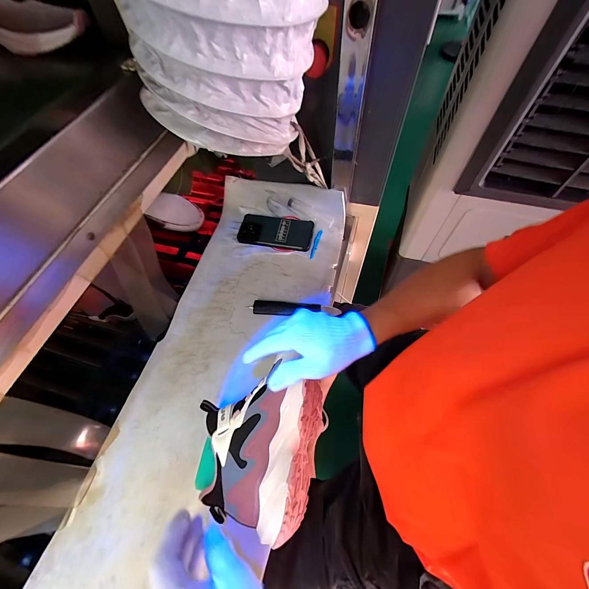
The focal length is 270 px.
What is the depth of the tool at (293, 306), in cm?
52.9
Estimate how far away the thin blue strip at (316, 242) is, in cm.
60.1
